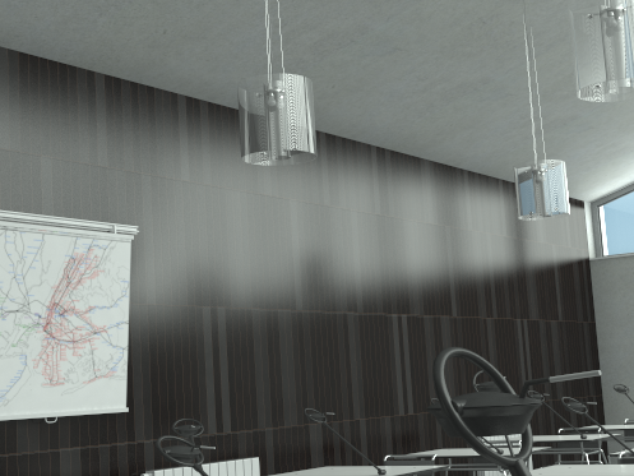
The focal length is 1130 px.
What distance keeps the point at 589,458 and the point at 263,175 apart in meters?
6.30

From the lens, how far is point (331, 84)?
8.55 metres

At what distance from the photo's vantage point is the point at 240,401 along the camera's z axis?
8040 millimetres

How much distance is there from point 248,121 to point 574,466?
105 inches

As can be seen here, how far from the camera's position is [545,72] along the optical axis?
374 inches

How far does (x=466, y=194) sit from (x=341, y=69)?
330 centimetres

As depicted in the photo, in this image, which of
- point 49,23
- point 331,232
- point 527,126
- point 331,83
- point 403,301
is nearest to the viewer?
point 49,23

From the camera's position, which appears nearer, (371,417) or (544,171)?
(544,171)

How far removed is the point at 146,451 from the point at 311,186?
110 inches

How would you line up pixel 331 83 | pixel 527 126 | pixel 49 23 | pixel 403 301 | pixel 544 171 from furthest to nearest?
pixel 527 126
pixel 403 301
pixel 331 83
pixel 544 171
pixel 49 23

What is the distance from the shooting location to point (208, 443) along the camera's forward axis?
7715 mm

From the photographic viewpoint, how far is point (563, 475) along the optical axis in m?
5.68

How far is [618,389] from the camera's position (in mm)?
10248

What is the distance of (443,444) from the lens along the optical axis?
1024 centimetres

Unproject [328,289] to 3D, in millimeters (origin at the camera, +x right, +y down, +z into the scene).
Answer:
(94, 411, 9099)

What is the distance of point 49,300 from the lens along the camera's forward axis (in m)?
6.59

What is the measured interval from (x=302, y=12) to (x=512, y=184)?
532 centimetres

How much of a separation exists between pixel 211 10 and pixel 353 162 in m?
2.89

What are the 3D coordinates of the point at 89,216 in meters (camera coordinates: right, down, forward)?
(-1.41, -0.13, 7.12)

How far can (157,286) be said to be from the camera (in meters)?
7.51

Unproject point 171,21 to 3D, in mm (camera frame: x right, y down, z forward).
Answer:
(-895, -1337, 7042)

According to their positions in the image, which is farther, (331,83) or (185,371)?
(331,83)

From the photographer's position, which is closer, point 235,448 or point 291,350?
point 235,448
